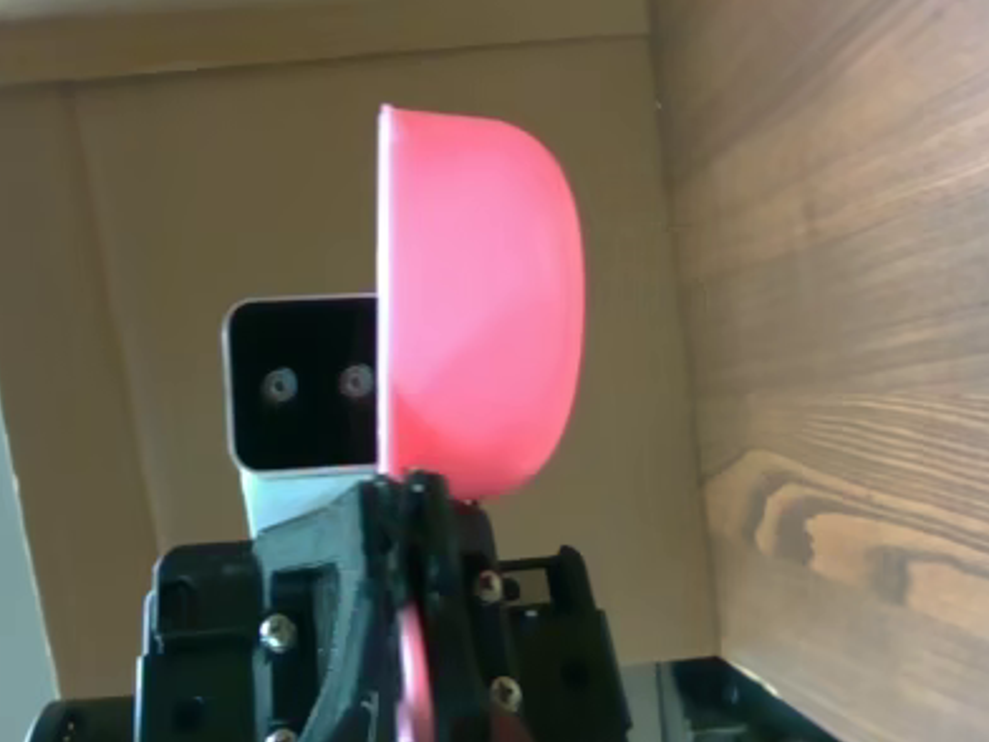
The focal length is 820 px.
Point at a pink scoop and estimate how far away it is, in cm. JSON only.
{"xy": [480, 258], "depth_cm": 12.6}
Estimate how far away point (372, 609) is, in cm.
9.9
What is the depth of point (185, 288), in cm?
85.2
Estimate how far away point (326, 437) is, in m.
0.20
